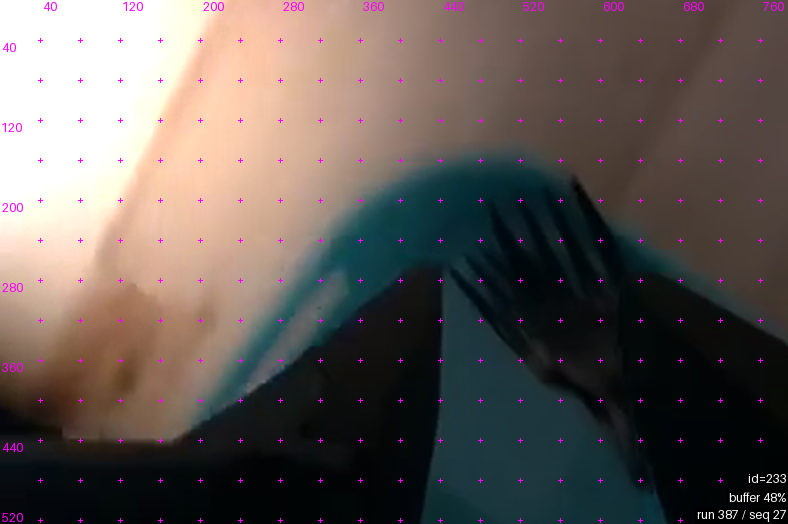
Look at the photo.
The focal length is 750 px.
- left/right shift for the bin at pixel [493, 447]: Left: 0.005 m
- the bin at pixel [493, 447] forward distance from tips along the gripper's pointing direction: 0.092 m
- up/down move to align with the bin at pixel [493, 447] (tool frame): Down: 0.102 m
